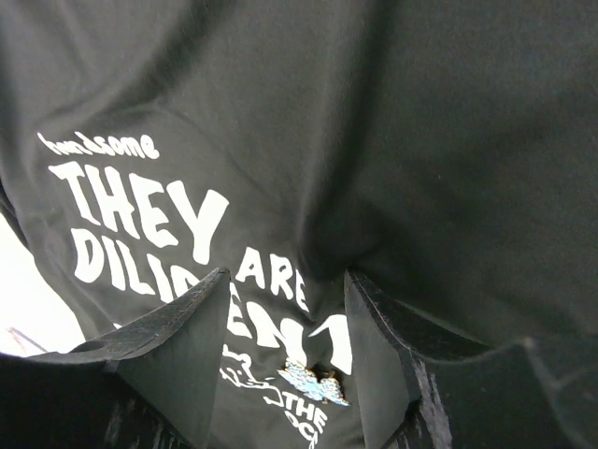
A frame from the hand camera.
how far apart the small metallic brooch at [313, 382] and pixel [458, 316] Answer: Somewhere around 9.6 cm.
How much farther than pixel [356, 26] is the small metallic brooch at [313, 382] from the camera? Answer: I'd say 9.8 cm.
Depth check: is pixel [504, 282] in front of pixel [238, 267] from the camera's point of view? Answer: Yes
What is the distance between the camera and pixel [458, 316]? Answer: Looks like 12.7 cm.
Say the depth of pixel [235, 357]. Answer: That's 22.9 cm.
